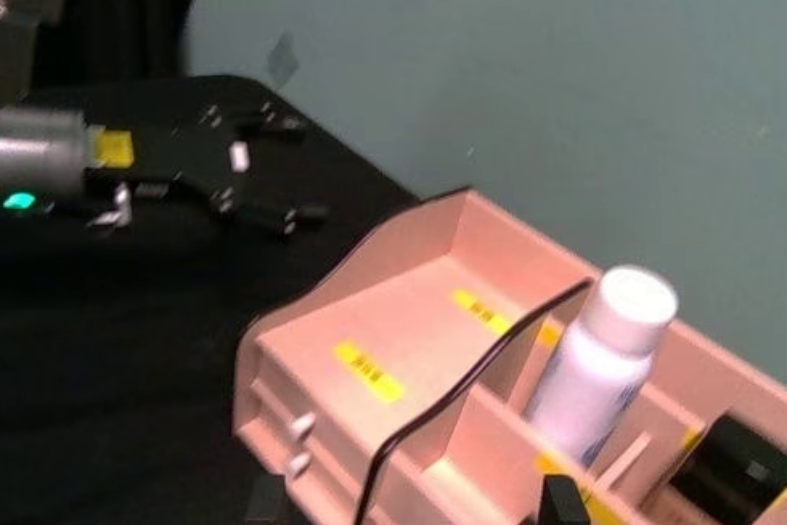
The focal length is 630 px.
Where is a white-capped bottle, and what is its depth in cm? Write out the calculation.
Location: (598, 368)
Opposite edges: (554, 444), (651, 274)
Apparent size = sqrt((651 - 554)^2 + (444 - 274)^2) = 196 px
Actual size ≈ 9.6 cm
Depth = focal length * actual size / apparent size = 630 * 9.6 / 196 = 30.9 cm
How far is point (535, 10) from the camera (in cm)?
54.1
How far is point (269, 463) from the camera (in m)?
0.390
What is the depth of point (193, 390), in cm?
42.6
